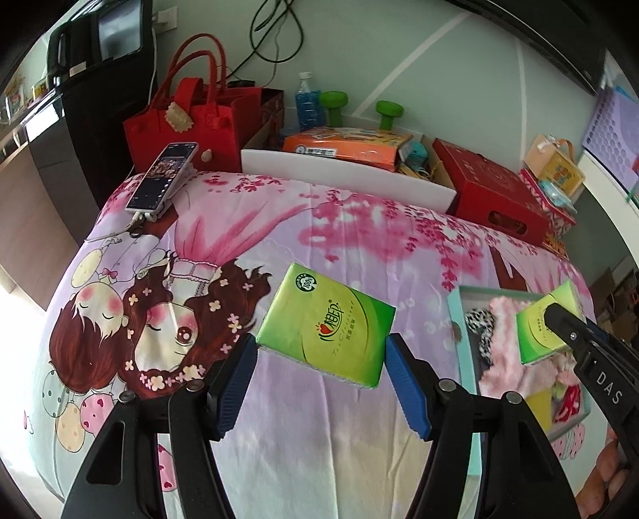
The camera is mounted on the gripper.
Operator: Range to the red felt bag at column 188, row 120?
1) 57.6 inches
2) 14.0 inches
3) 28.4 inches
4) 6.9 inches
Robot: 2
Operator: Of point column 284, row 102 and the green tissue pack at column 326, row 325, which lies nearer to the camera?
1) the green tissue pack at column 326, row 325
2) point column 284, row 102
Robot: 1
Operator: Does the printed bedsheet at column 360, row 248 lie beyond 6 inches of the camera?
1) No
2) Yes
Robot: 2
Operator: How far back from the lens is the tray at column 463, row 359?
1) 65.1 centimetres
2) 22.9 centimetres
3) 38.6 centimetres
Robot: 2
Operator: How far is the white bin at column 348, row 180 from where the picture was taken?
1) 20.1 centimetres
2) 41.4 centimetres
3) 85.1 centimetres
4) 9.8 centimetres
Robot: 2
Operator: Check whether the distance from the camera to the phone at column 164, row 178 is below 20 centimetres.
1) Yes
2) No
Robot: 2
